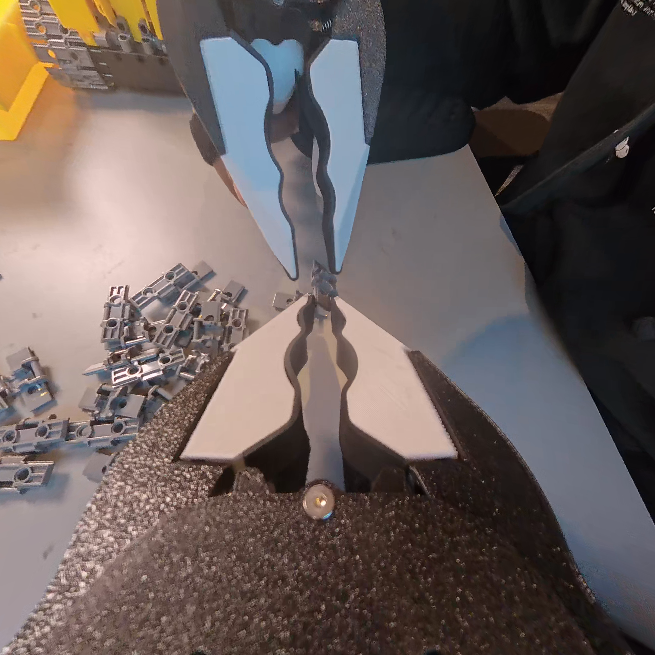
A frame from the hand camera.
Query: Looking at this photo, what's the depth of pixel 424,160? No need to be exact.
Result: 0.26 m
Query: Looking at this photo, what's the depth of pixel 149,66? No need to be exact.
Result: 0.23 m
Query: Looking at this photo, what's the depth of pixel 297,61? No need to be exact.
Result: 0.14 m
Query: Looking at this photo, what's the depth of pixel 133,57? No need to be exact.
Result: 0.22 m
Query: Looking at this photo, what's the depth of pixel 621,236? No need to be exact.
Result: 0.17 m
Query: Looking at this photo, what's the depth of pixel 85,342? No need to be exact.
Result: 0.17 m
